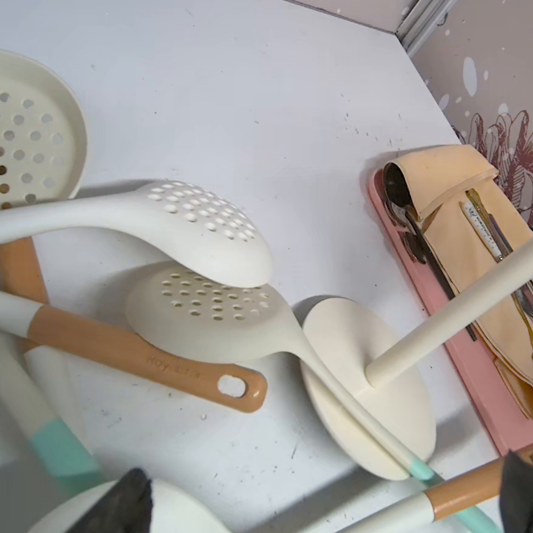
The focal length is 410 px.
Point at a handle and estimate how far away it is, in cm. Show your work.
Position in the image: (93, 339)
Edge pixels: (30, 322), (265, 396)
Span in the image = sqrt((265 - 30)^2 + (396 - 322)^2) = 246 px
True span: about 12.5 cm
Depth = focal length * true span / span in the image = 410 * 12.5 / 246 = 20.8 cm
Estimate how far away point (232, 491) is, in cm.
24.9
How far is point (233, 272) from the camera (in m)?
0.263
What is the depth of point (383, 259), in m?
0.435
